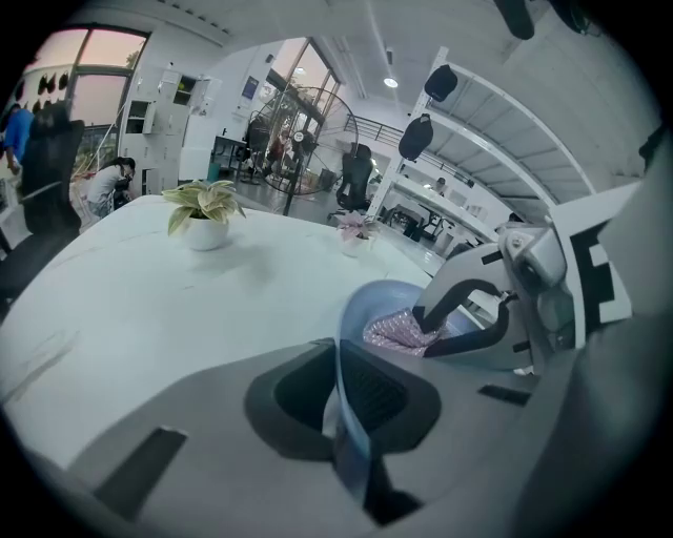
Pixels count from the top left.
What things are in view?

A white table, potted plants, a blue bowl with a pinkish cloth-like item, robot grippers, black chairs, a large fan, shelves and people.

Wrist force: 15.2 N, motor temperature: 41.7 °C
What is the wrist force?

15.2 N

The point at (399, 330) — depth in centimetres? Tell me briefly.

Depth: 11.8 cm.

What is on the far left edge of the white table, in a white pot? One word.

Plant

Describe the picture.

In a bright, high-ceilinged workspace, grippers hold a blue bowl and a pinkish item at a white table, with chairs, a large fan and people in the background.

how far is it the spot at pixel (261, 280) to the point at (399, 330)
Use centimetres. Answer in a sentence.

I'd say 14.5 cm.

